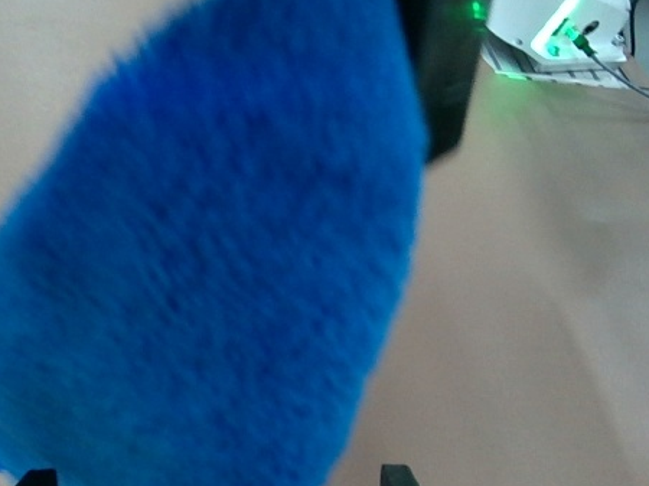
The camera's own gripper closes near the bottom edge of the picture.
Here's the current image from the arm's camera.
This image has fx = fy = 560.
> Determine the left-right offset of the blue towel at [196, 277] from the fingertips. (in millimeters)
left 4 mm
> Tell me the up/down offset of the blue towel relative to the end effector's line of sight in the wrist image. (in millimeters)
up 63 mm
